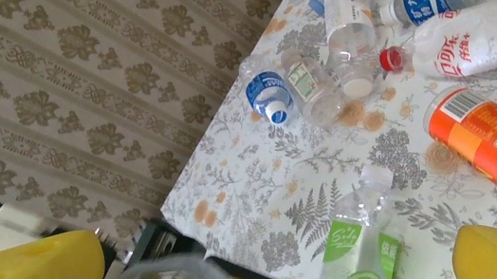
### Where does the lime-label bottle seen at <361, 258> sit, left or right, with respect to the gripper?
right

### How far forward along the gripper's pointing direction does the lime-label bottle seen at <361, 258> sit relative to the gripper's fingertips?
approx. 17.1 cm

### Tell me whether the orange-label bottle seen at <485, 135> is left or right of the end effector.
right

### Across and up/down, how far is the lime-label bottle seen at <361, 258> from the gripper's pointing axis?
7.9 cm to the right, 19.2 cm down

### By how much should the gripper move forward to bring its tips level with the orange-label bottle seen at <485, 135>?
approx. 18.8 cm

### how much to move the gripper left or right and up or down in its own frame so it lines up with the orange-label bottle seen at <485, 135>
17.1 cm to the right, 7.6 cm down

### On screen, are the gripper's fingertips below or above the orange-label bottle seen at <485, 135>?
below

